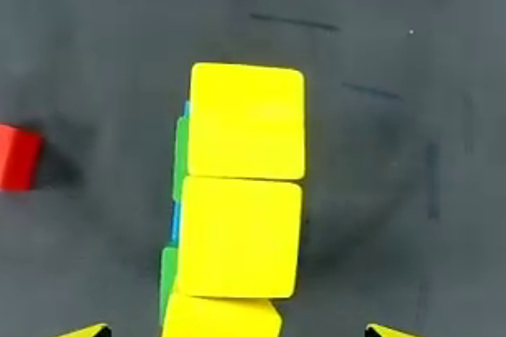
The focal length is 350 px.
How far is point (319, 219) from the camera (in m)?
0.180
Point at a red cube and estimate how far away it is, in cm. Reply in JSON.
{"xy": [0, 158], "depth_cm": 13.0}
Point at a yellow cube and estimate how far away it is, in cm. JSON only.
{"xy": [245, 109], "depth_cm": 8.7}
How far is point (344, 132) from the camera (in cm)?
18.1
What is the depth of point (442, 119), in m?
0.190
